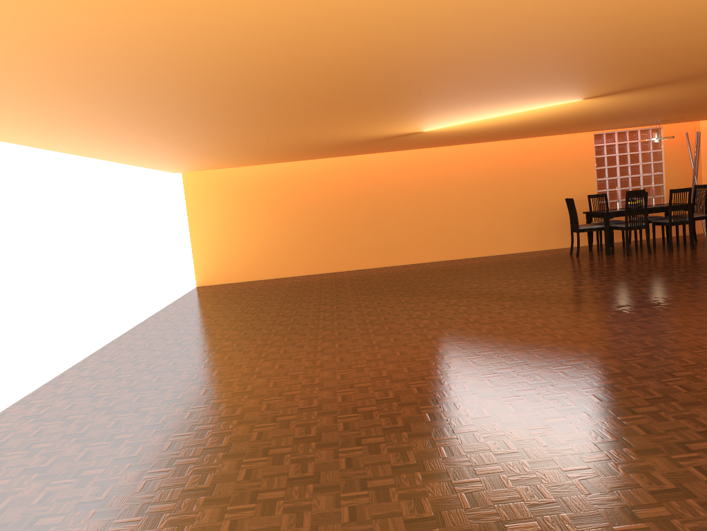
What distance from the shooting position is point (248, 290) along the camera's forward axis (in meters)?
8.35

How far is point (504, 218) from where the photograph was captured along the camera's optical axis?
9.49 meters

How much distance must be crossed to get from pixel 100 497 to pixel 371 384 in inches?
63.4

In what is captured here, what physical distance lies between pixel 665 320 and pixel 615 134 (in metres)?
5.86

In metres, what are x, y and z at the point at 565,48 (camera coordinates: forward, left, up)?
(3.02, -1.04, 1.07)

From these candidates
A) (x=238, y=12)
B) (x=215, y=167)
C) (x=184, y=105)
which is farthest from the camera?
(x=215, y=167)

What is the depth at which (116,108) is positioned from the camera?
339cm

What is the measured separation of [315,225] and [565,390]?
6576mm

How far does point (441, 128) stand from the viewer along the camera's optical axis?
6332 millimetres

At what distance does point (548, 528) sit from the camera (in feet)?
6.33

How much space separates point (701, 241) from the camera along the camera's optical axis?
28.4 ft

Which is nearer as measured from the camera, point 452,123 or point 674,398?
point 674,398

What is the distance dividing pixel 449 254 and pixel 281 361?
18.4ft

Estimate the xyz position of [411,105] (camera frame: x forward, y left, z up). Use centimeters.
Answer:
(442, -42, 115)

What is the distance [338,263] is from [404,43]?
696 cm

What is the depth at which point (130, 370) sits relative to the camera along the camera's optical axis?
4525 mm

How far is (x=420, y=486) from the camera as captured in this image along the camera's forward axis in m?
2.29

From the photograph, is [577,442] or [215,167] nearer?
[577,442]

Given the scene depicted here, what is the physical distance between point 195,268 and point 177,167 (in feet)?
6.67

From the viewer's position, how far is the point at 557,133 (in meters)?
8.69

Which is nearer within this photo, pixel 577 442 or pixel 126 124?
pixel 577 442

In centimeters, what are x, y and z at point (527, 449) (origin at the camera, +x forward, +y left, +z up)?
(252, -72, -75)

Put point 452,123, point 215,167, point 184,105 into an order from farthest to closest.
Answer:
1. point 215,167
2. point 452,123
3. point 184,105
